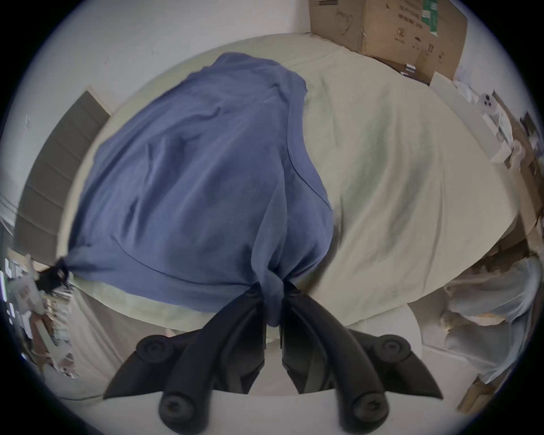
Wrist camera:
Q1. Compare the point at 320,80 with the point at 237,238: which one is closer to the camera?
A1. Of the two, the point at 320,80 and the point at 237,238, the one nearest the camera is the point at 237,238.

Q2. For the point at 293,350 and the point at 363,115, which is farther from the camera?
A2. From the camera's viewpoint, the farther of the point at 293,350 and the point at 363,115 is the point at 363,115.

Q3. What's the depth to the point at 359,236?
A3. Measured from the camera, the point at 359,236 is 4.5 inches away.

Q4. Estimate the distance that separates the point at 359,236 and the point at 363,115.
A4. The distance of the point at 359,236 from the point at 363,115 is about 6.2 inches.

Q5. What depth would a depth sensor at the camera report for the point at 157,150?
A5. The camera is separated from the point at 157,150 by 6.8 inches.

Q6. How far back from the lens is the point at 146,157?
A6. From where the picture was taken, the point at 146,157 is about 6.8 inches away.

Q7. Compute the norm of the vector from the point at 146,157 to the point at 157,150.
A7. Straight-line distance, the point at 146,157 to the point at 157,150: 0.9 inches.

